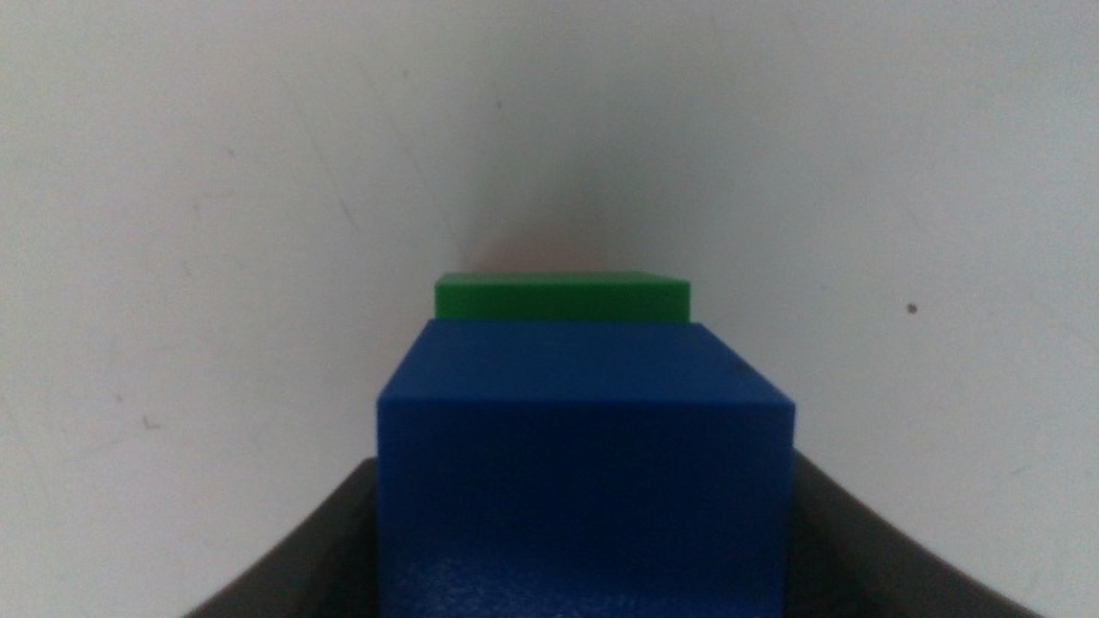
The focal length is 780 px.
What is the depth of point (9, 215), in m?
0.236
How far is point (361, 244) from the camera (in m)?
0.241
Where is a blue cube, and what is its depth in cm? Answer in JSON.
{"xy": [584, 464], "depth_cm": 11.3}
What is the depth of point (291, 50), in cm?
23.5
